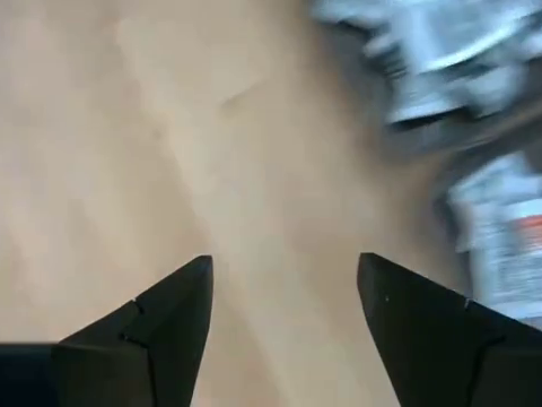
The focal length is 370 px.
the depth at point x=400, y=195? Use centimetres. Approx. 23.3 centimetres.
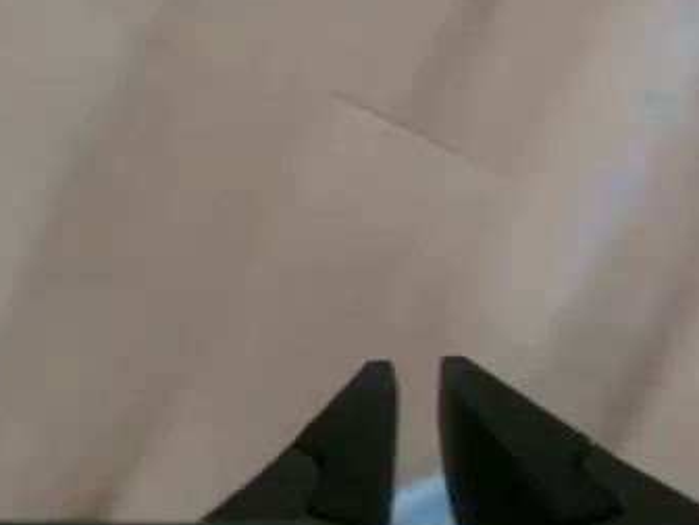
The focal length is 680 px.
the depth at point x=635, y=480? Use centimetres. Approx. 6.5 centimetres.
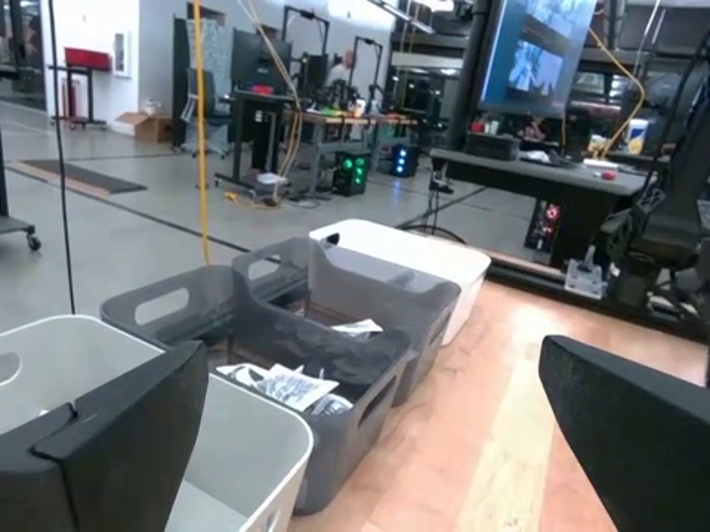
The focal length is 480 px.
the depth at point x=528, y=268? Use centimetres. Approx. 78.7 centimetres.
